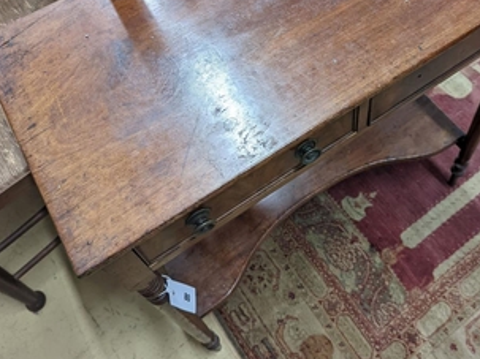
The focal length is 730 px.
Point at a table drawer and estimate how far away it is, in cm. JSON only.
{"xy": [246, 190], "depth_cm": 103.2}
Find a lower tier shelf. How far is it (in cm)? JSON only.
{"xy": [279, 204], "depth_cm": 147.3}
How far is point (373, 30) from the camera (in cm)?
104.3
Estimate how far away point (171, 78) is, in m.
1.030
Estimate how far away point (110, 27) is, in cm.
108.8
